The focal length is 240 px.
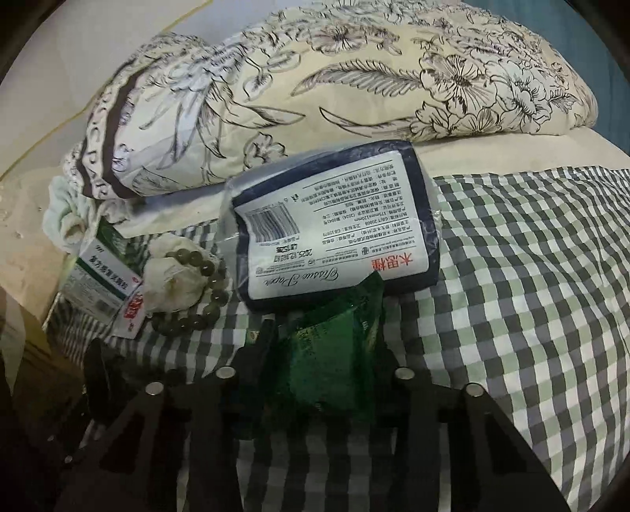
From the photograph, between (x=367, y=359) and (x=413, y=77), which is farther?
(x=413, y=77)

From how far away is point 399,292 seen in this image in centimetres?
12.4

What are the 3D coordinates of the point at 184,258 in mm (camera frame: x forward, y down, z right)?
(152, -5, -90)

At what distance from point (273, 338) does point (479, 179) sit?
20.1cm

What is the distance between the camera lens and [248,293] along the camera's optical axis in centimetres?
13.8

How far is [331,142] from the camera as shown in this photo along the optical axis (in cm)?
22.6

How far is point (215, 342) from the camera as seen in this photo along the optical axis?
143 mm

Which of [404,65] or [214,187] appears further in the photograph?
[214,187]

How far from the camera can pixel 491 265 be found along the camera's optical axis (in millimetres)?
117

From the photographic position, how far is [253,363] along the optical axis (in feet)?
0.277

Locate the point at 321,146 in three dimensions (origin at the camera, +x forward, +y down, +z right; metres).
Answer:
(0.229, -0.121, 0.007)

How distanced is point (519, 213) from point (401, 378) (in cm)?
15.8

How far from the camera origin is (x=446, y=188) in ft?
0.560

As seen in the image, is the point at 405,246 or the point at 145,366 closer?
the point at 405,246

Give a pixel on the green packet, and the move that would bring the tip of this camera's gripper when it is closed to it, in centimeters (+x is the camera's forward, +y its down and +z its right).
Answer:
(335, 355), offset (-3.8, -0.1, 0.7)

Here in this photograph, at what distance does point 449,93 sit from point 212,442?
313 mm

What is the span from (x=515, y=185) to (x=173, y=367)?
0.306 m

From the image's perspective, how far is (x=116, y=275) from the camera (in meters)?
0.187
